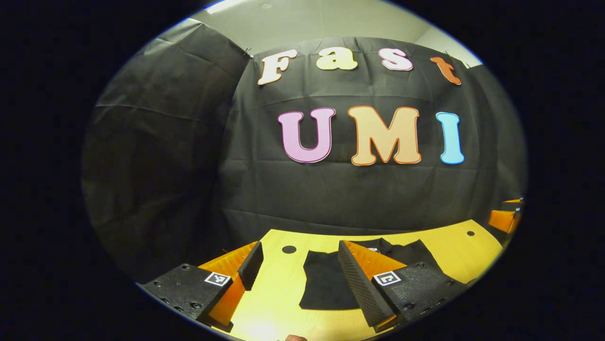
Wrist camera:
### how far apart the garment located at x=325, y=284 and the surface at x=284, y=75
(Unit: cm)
It's about 107 centimetres.

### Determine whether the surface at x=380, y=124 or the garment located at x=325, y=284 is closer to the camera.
the garment located at x=325, y=284

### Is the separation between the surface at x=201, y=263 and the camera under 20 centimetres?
No

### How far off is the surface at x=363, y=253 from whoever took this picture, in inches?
Its depth is about 4 inches.

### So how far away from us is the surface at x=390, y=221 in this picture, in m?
I'd estimate 0.59 metres.

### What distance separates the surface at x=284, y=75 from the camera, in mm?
That's 707 millimetres.

